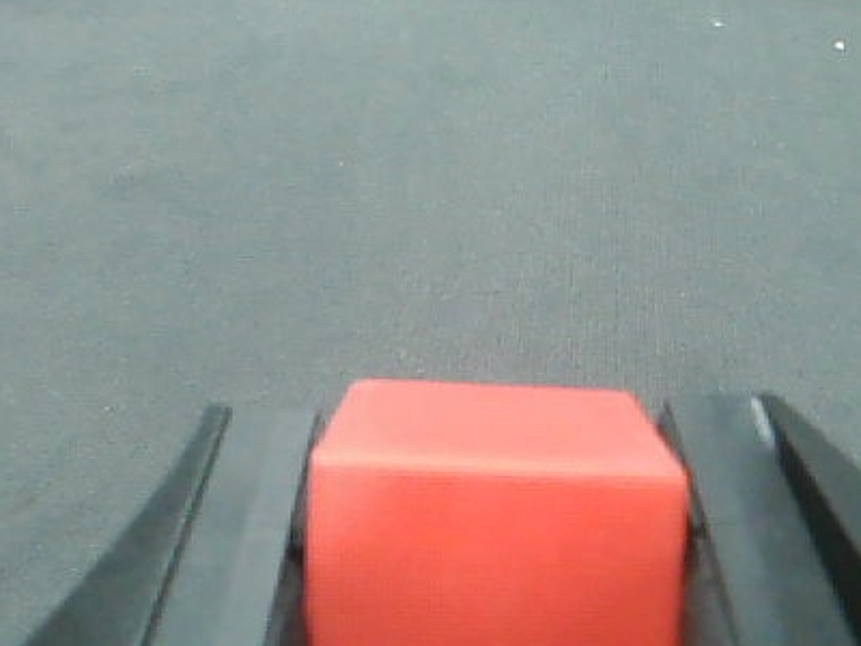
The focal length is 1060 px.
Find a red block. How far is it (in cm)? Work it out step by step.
Location: (500, 528)
Edge pixels: (306, 557), (681, 557)
Apparent size = 681 - 306 = 375 px
Physical size ~ 3.2 cm
Depth = focal length * physical size / apparent size = 1060 * 3.2 / 375 = 9.0 cm
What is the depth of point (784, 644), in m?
0.08
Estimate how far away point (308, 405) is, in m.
0.50
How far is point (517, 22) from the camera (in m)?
0.87
